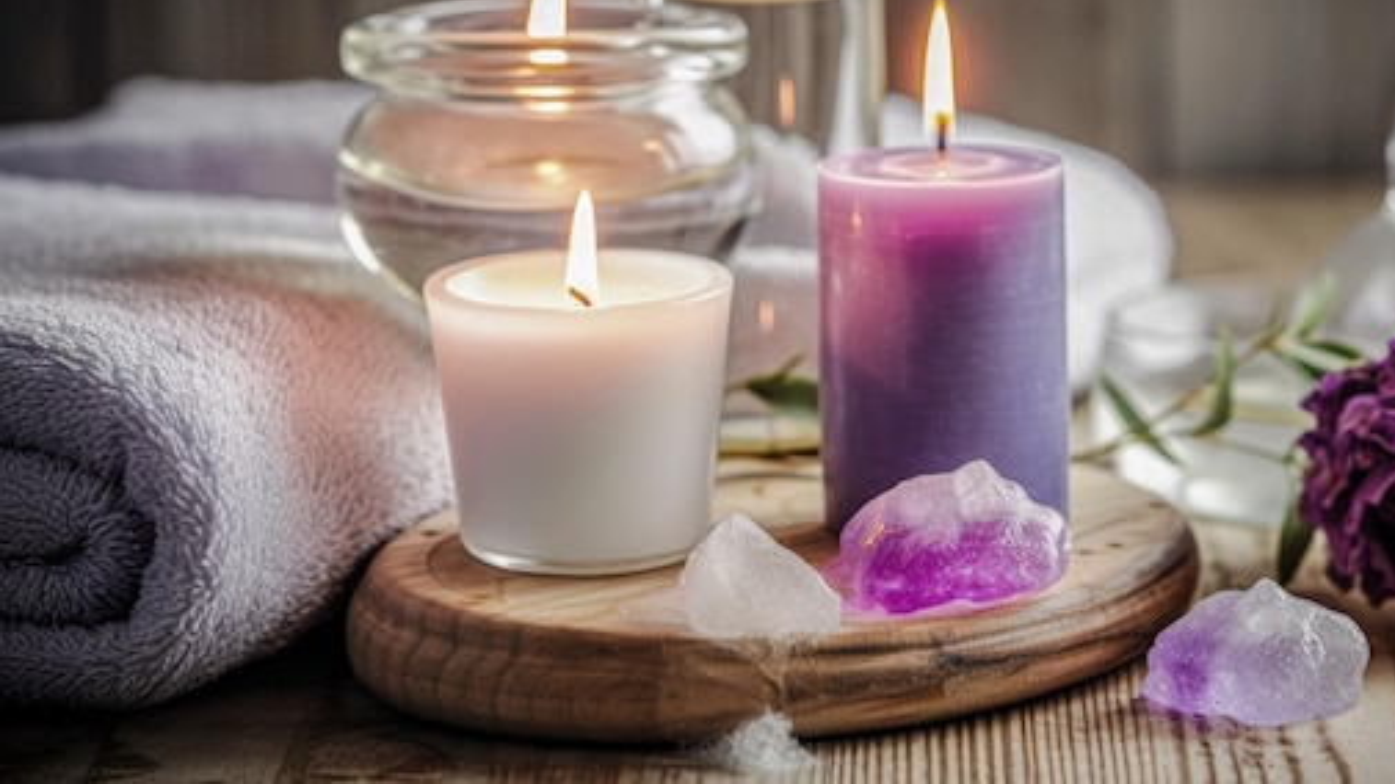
The burning candle at (940,310), length end to end? No need to be exact.
0.12 metres.
The wooden round tray at (705,680), length end to end? No need to be exact.
0.21 metres.
Before the grasp: does the white candle at (581,407) fit within a 0.06 metres grip aperture?
No.
How wide should I open the fingers to get around the burning candle at (940,310)? No need to be exact.
0.06 metres.
Camera distance of the wooden round tray at (705,680)? No need to be exact.
0.92 metres.
